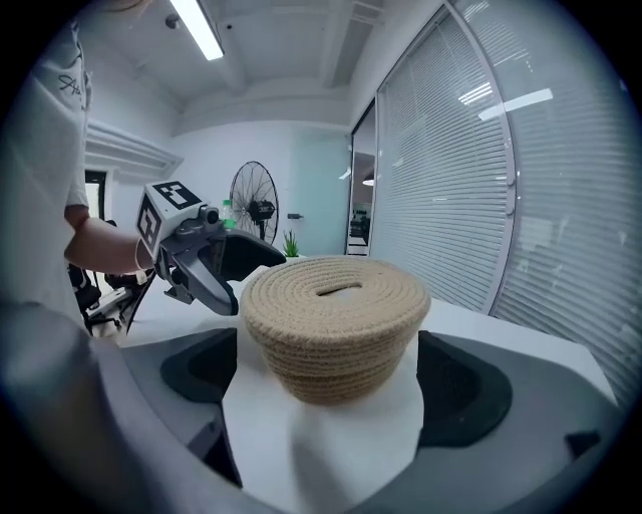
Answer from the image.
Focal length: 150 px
**Question:** How far is point 335,129 from me, looking through this camera (centimetres)? Answer in a sentence.
**Answer:** The range from the camera to point 335,129 is 185.1 cm.

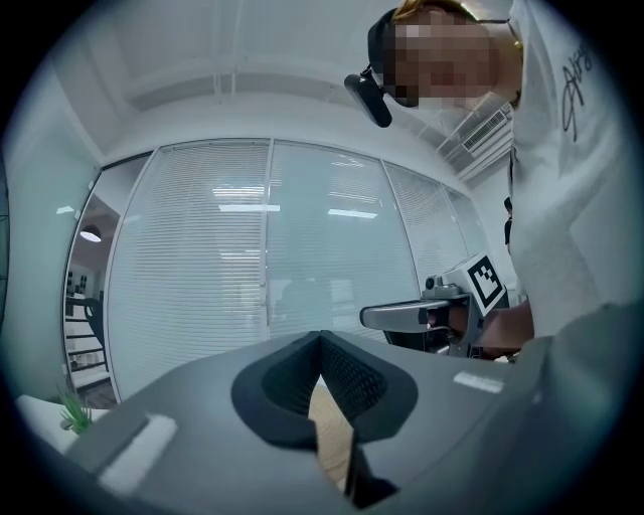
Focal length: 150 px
**Question:** How far is point 350,310 from me, looking through this camera (centimetres)? Answer in a sentence.
**Answer:** The range from the camera to point 350,310 is 85.6 cm.

